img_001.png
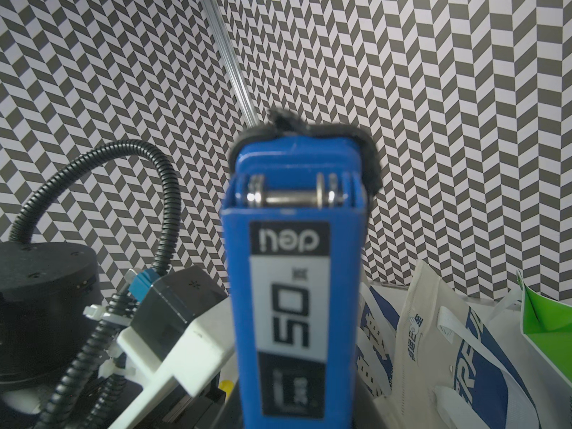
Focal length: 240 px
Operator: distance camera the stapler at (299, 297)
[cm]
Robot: Around 4.5 cm.
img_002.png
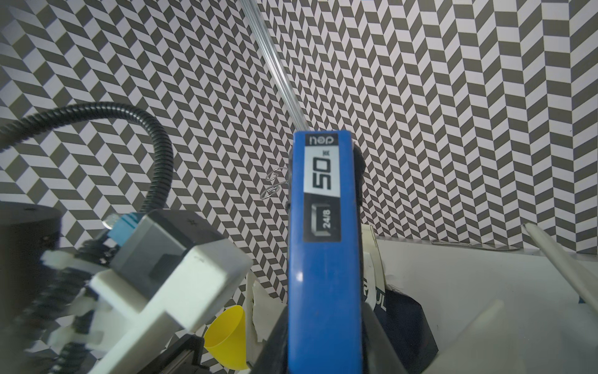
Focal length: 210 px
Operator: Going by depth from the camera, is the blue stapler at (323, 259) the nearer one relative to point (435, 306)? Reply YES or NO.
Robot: YES
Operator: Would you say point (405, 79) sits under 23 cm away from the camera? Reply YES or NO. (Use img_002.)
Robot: NO
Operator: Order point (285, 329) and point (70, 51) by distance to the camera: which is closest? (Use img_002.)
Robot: I'd say point (285, 329).
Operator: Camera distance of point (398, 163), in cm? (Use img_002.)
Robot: I'd say 53.1 cm.
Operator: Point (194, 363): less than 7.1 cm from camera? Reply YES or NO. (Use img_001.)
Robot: NO
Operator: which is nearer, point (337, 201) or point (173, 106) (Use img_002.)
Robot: The closer one is point (337, 201).
